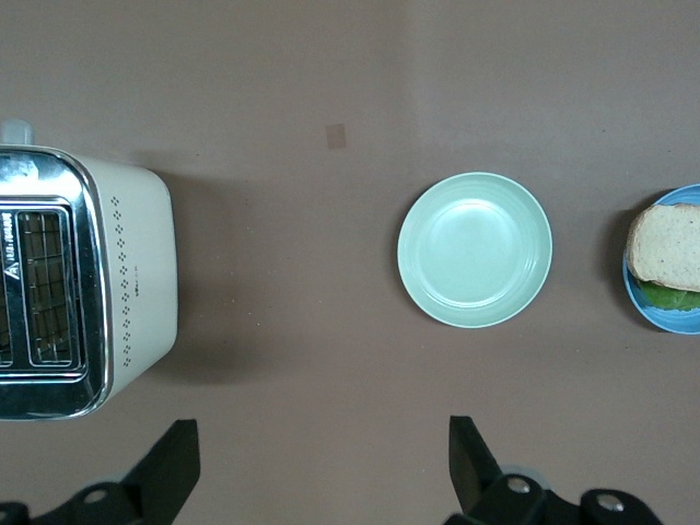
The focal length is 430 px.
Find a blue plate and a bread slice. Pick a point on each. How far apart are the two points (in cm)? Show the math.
Blue plate: pixel (676, 322), depth: about 56.3 cm
Bread slice: pixel (664, 234), depth: about 51.5 cm
Difference across the image: about 12.5 cm
Depth difference = 56.3 - 51.5 = 4.8 cm
Total distance = sqrt(difference across the image^2 + depth difference^2) = sqrt(12.5^2 + 4.8^2) = 13.4 cm
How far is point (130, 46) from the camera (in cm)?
51.4
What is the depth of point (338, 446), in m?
0.592
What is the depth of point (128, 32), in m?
0.512
